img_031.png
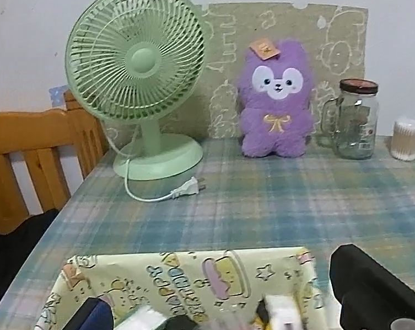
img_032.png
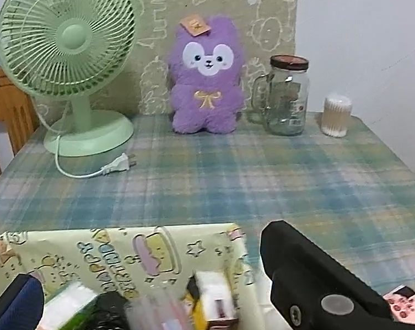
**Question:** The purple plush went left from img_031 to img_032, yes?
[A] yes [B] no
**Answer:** A

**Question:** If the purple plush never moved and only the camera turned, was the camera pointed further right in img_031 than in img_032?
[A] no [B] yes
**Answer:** A

